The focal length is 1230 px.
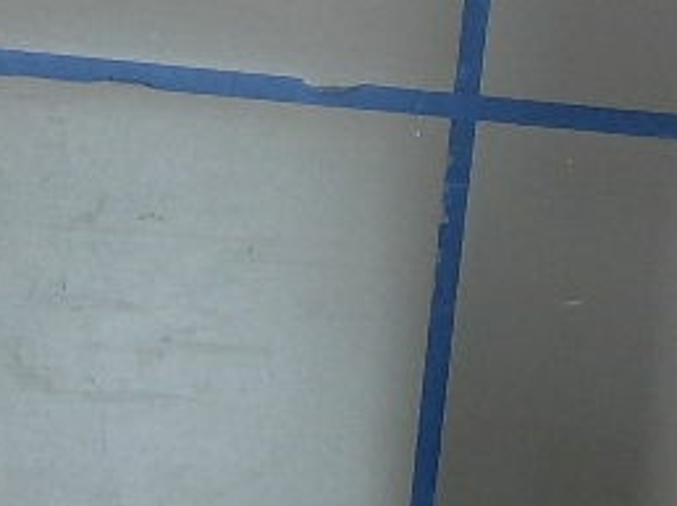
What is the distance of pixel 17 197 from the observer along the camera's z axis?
479mm

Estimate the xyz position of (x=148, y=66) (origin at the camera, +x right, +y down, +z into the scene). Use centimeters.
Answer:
(-7.2, -7.1, 47.0)

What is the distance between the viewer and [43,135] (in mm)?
475

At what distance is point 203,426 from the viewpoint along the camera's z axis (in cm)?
49.2

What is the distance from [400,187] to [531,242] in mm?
56

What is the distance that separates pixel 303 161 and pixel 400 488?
0.14 m

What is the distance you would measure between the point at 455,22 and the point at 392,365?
13.6 centimetres

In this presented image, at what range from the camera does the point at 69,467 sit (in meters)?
0.50

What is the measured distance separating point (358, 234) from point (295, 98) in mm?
58

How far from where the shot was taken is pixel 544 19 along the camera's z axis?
0.46 meters

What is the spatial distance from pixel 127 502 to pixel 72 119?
6.06 inches

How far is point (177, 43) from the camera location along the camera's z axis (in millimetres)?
469

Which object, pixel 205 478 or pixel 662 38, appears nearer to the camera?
pixel 662 38

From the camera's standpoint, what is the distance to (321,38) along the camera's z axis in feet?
1.53

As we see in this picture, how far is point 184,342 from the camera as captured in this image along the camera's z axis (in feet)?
1.60

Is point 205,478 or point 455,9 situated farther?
point 205,478

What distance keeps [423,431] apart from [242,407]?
7.3cm

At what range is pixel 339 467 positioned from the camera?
0.49 m

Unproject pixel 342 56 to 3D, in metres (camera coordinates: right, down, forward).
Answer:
(0.002, -0.075, 0.468)

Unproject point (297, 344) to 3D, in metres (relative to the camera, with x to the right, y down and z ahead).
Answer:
(-0.016, 0.036, 0.486)
